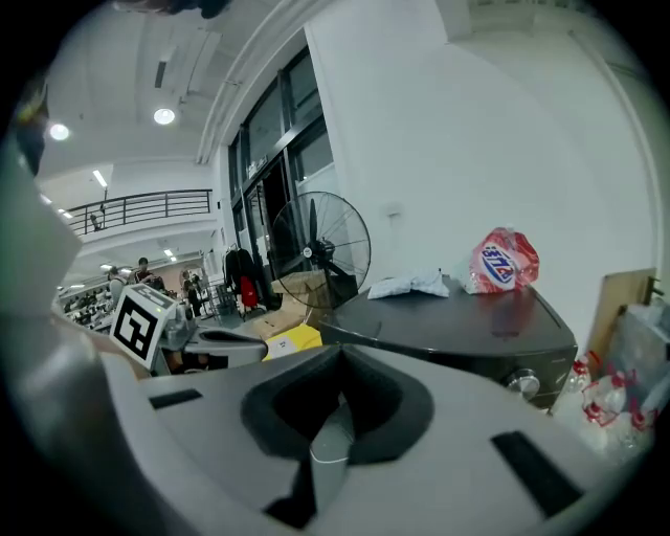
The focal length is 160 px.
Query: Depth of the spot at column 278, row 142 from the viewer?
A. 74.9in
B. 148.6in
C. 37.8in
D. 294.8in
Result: A. 74.9in
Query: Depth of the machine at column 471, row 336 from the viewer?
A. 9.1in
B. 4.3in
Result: A. 9.1in
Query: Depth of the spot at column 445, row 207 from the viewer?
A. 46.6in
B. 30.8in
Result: B. 30.8in
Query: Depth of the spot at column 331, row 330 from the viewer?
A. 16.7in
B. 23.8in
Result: A. 16.7in
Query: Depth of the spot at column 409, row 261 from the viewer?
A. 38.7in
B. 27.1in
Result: A. 38.7in
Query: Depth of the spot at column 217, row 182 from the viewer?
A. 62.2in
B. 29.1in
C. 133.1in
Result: C. 133.1in
